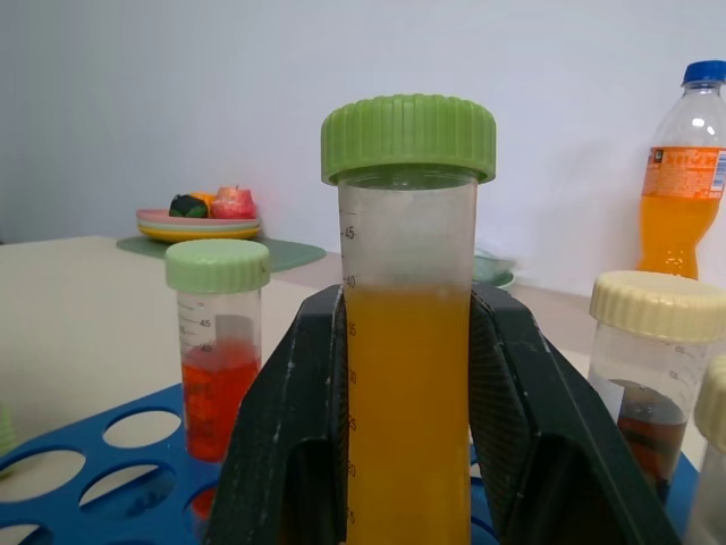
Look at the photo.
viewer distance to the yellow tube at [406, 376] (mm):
82
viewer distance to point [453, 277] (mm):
81
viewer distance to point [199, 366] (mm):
150
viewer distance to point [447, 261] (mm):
80
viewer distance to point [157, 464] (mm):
155
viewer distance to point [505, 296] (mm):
87
